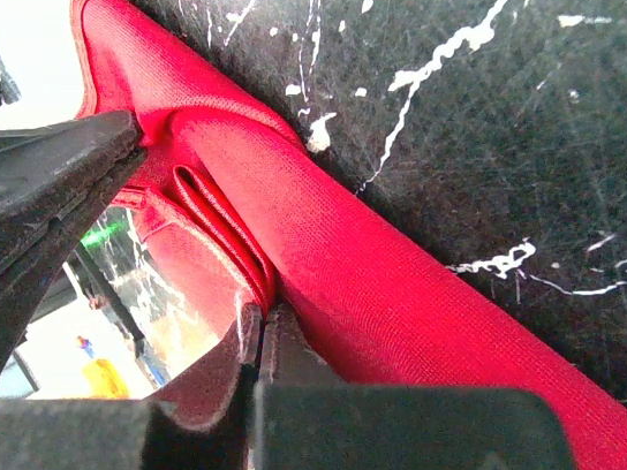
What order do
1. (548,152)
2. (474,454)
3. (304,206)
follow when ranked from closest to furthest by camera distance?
(474,454) → (548,152) → (304,206)

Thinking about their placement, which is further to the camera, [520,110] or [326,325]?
[326,325]

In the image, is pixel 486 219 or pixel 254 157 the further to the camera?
pixel 254 157

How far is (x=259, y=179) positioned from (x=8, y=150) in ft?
0.236

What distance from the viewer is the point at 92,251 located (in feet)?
1.263

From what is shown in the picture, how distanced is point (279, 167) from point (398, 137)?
31 millimetres

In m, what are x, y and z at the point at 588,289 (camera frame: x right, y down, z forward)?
(0.041, 0.008, 0.075)

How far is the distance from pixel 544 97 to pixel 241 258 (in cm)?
8.3

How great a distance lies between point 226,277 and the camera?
14.5cm

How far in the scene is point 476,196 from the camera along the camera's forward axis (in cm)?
8.2

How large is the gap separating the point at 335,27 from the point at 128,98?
0.075 meters

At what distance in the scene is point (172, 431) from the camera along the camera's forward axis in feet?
0.128

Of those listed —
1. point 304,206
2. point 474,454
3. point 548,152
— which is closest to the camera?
point 474,454

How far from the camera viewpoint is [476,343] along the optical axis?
9.0cm

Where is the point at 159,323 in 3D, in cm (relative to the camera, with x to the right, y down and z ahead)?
(-9.8, 5.6, 31.3)

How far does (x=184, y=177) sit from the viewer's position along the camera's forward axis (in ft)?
0.453

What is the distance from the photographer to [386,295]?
0.329 ft

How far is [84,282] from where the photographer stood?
41.9 centimetres

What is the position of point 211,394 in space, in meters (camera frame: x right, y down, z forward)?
(-0.016, 0.025, 0.077)

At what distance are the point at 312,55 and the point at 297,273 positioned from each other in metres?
0.047

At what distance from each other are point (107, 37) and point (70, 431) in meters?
0.129

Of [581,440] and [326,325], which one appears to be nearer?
[581,440]

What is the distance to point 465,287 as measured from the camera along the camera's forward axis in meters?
0.093
